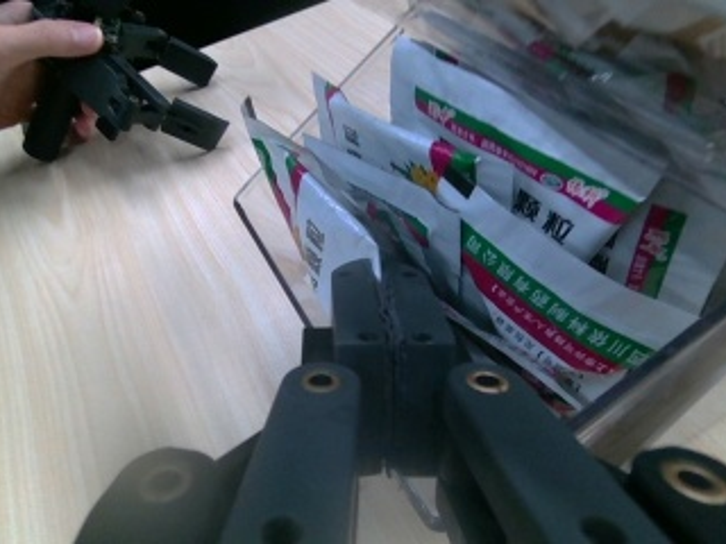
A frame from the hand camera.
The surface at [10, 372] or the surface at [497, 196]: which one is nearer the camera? the surface at [497, 196]
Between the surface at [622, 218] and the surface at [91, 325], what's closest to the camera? the surface at [622, 218]
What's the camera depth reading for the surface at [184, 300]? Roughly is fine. 25 cm
